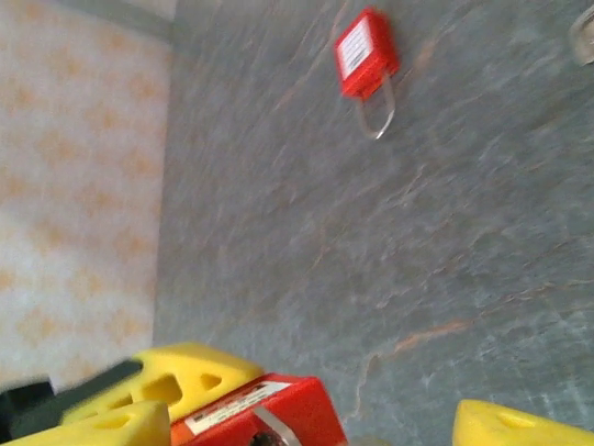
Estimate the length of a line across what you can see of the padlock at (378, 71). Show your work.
True size ≈ 4.1 cm
Endpoints: (340, 79), (399, 67)
Size in pixels = sqrt((399 - 340)^2 + (79 - 67)^2) = 60 px
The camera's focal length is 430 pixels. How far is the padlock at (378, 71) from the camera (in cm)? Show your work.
Depth = focal length * true size / size in pixels = 430 * 4.1 / 60 = 29.4 cm
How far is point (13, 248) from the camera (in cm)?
64.3
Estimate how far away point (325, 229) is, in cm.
33.6
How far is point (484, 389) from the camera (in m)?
0.217
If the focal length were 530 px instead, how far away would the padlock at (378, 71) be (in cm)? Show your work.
Depth = focal length * true size / size in pixels = 530 * 4.1 / 60 = 36.2 cm
